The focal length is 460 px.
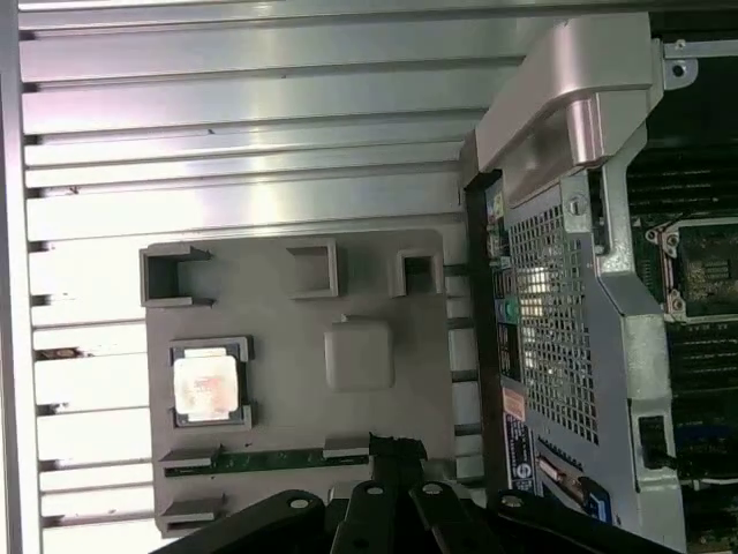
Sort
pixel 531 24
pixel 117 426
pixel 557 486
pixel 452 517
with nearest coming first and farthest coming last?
pixel 452 517
pixel 557 486
pixel 117 426
pixel 531 24

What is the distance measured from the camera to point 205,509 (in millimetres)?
305

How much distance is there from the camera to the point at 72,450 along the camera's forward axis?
327 millimetres

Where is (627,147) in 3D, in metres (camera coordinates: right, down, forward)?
(0.111, -0.058, 0.192)

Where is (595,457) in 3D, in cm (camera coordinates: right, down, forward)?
(10.1, 7.7, 20.0)

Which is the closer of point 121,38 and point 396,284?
point 396,284

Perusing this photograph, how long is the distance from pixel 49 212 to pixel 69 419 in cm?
15.2

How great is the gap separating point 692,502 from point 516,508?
0.304m

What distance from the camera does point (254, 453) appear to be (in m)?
0.326

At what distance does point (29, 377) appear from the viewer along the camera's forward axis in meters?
0.327

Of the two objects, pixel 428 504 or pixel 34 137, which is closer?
pixel 428 504

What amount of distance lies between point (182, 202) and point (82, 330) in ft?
0.389

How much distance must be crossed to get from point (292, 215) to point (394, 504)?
0.855 ft

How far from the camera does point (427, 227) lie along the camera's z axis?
1.126ft

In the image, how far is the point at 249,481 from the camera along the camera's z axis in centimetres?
32.4

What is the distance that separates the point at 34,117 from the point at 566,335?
0.392 metres

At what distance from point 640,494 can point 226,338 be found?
25.1 centimetres

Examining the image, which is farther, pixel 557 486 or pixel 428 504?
pixel 557 486

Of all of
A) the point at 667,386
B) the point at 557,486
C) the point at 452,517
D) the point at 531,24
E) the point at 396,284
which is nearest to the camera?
the point at 452,517

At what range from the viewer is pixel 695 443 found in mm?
303

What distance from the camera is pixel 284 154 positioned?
0.342m

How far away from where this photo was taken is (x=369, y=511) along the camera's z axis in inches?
4.13

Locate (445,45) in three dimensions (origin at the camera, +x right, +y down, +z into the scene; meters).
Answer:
(0.060, -0.183, 0.349)
